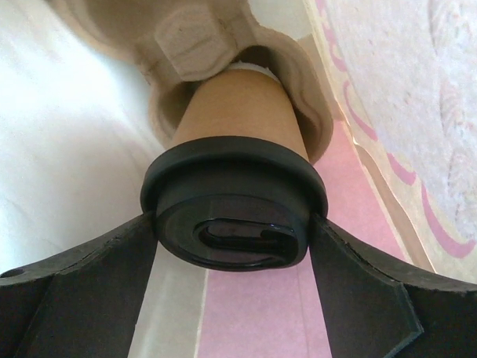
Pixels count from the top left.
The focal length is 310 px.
The pulp cup carrier at column 191, row 37, left of the hand or right of it? Return JSON. -> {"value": "left"}
What's the lateral misalignment of the takeout coffee at column 240, row 106 relative to the jaws in mm? Return JSON. Count right as positive. -> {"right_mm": 4}
how far ahead of the gripper tips is the takeout coffee at column 240, row 106 along its axis
(in mm) Return JSON. -> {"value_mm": 41}
